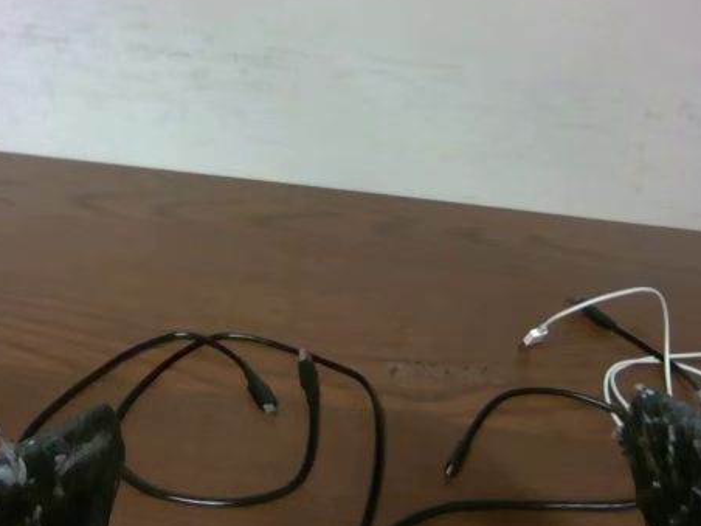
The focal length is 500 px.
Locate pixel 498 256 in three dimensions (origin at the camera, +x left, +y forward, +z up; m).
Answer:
(-0.151, 0.510, 0.006)

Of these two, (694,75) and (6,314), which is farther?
(694,75)

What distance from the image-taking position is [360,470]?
0.283 meters

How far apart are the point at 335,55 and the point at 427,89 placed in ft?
0.344

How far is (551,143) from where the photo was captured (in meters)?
0.560

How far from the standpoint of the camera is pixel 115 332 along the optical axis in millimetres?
366

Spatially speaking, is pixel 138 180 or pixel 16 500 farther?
pixel 138 180

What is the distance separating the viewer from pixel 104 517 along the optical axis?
0.292ft

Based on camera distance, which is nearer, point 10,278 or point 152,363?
point 152,363

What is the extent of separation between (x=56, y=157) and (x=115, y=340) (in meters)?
0.390

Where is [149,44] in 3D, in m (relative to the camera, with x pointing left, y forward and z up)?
(0.220, 0.553, 0.240)

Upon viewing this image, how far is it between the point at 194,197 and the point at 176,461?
351mm

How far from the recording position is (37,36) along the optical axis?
0.563m

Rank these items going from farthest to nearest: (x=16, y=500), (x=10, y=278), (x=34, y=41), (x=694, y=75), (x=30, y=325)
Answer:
(x=34, y=41) → (x=694, y=75) → (x=10, y=278) → (x=30, y=325) → (x=16, y=500)

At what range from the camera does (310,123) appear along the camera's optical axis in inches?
22.73

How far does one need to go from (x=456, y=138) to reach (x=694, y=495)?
1.736ft

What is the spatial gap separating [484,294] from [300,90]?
30.2cm

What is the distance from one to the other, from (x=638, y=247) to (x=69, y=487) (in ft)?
1.963

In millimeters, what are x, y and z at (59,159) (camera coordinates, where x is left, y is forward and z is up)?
(364, 633, 130)

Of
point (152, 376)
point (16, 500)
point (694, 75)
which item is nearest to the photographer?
point (16, 500)

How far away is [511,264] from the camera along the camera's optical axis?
496 mm

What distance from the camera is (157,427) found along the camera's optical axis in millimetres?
298

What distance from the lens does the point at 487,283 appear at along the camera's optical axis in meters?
0.464
